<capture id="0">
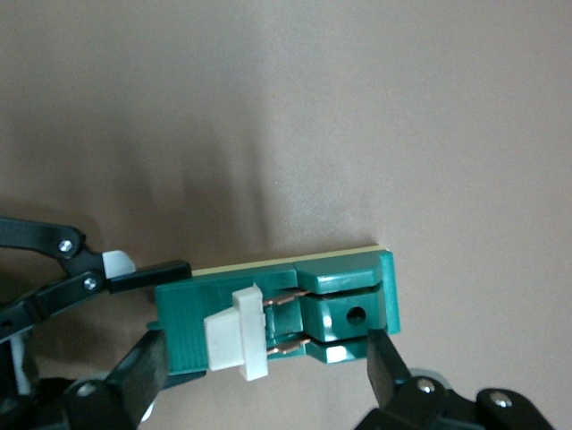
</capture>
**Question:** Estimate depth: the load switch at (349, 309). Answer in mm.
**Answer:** 153

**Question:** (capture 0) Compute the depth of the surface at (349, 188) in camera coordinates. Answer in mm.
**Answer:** 194

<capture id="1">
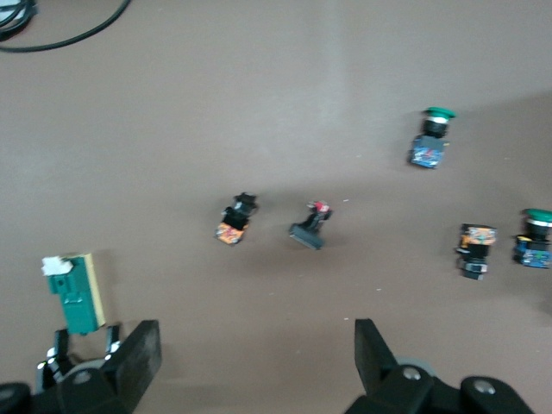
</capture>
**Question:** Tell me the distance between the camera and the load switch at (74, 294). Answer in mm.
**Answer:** 503

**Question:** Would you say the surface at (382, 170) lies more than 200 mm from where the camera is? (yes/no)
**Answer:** Yes.

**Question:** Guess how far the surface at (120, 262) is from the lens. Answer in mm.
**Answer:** 525

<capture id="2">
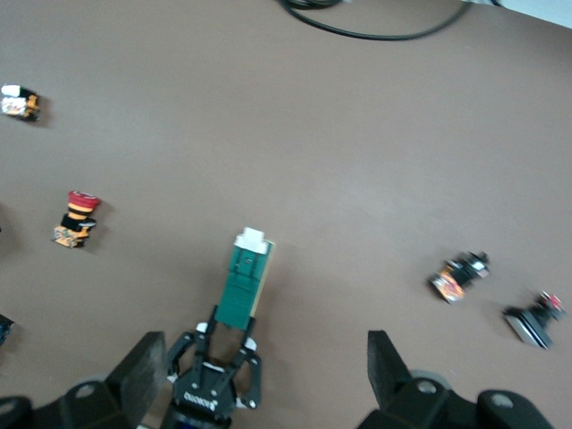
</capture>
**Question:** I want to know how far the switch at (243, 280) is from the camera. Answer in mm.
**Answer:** 452

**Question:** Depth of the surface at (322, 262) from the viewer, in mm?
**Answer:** 476

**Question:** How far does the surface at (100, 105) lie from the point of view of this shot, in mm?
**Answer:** 508

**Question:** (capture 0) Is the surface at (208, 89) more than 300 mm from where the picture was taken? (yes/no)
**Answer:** No.

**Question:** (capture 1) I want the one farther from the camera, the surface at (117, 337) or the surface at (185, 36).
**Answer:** surface at (117, 337)

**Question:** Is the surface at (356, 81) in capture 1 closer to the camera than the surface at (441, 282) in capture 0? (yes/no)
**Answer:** No.

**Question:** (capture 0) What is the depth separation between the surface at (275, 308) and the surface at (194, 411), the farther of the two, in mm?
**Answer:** 31

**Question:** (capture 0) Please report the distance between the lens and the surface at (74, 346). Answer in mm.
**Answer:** 184

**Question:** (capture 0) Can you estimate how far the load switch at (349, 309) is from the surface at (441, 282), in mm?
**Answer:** 82

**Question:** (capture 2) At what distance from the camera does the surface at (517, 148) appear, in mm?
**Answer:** 463

